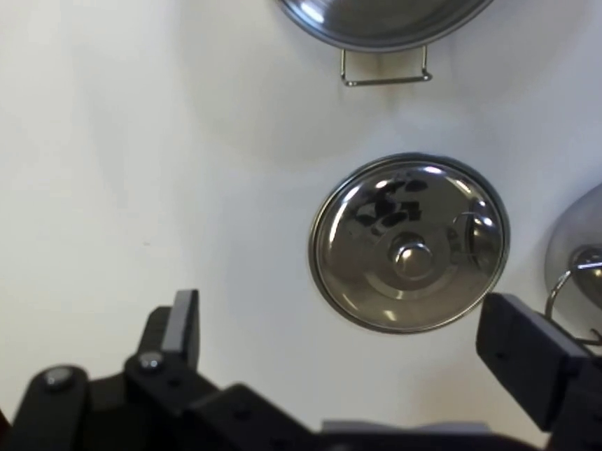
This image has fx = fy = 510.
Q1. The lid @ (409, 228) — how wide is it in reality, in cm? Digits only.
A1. 9.3

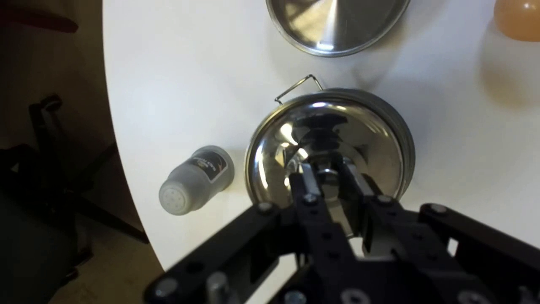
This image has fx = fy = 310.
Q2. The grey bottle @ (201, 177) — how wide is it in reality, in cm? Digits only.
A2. 3.7

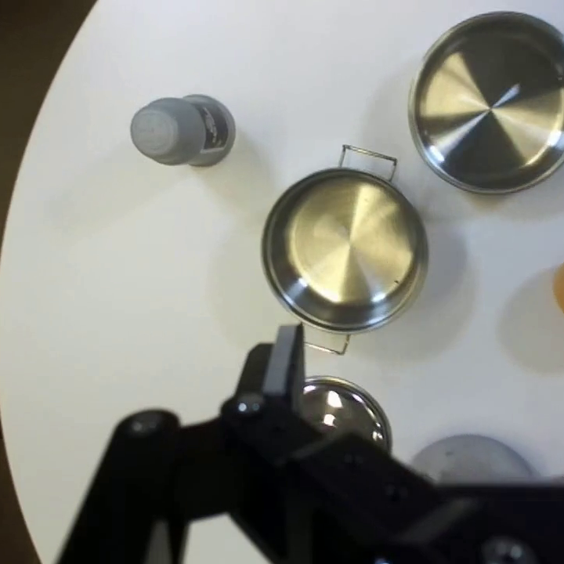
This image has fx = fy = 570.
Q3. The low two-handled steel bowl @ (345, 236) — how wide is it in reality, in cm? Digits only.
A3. 9.7

